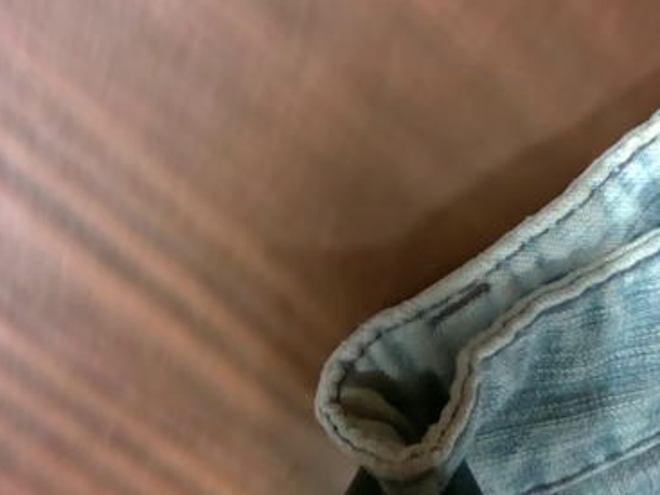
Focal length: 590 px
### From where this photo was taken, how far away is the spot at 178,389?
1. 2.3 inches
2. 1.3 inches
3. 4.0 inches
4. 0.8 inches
3

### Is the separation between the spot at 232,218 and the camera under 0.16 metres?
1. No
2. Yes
2

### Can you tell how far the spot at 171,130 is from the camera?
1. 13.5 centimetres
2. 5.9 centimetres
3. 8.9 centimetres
3

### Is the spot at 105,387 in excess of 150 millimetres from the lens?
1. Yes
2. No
2

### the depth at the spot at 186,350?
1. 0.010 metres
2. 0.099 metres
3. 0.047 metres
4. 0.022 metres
2

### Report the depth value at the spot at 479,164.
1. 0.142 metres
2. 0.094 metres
2

